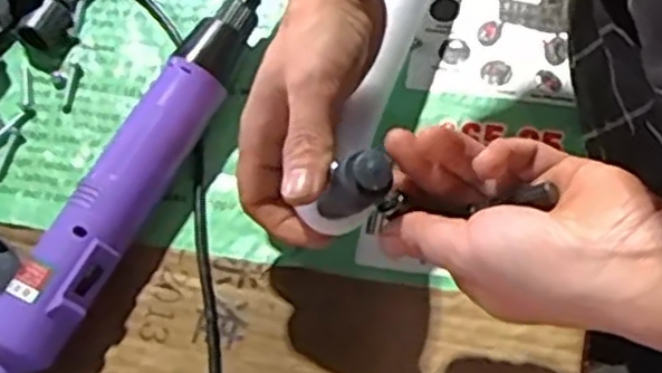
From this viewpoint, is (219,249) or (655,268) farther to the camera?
(219,249)

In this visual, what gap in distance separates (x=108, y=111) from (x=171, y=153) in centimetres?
7.4

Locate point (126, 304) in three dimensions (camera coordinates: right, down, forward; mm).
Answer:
(-109, 63, 450)

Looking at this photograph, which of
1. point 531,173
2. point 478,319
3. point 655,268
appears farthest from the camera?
point 478,319

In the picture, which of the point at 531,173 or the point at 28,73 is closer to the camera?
the point at 531,173

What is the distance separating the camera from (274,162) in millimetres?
381

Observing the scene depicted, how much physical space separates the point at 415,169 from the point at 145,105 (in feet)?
0.609

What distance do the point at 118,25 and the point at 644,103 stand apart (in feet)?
1.124

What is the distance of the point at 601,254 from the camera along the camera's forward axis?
0.897ft

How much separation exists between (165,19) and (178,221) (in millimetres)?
143

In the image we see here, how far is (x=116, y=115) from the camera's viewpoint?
50.6 centimetres

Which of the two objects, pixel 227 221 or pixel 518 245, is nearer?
pixel 518 245

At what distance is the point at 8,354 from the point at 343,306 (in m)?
0.167

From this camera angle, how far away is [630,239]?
27.2 centimetres

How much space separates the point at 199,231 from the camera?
0.461 metres

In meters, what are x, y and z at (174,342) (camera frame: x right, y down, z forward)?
(-0.082, 0.082, 0.439)

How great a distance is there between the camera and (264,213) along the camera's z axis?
1.284 ft

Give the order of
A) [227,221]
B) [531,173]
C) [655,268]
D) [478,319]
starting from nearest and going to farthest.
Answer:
[655,268] → [531,173] → [478,319] → [227,221]

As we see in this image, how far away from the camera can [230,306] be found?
44.4 centimetres

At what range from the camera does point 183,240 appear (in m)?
0.462

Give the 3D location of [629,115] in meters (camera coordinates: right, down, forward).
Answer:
(0.129, -0.031, 0.341)

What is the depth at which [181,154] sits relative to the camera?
1.522ft

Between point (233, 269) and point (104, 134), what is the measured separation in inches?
4.81
